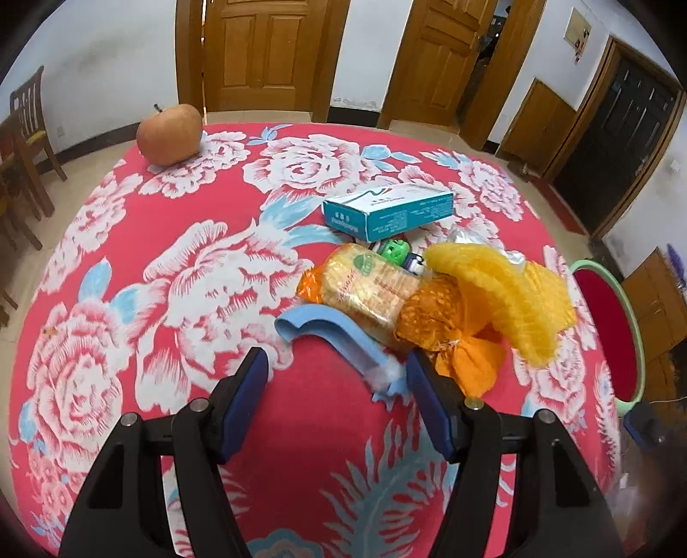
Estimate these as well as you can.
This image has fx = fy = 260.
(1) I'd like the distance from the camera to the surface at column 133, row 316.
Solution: Looks like 125mm.
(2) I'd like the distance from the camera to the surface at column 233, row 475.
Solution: Looks like 93mm.
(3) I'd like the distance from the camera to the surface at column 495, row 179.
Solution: Looks like 312mm.
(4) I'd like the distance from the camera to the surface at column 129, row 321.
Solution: Looks like 122mm.
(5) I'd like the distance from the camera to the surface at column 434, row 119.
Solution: Looks like 1891mm.
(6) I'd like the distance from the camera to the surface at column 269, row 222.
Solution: Looks like 184mm.
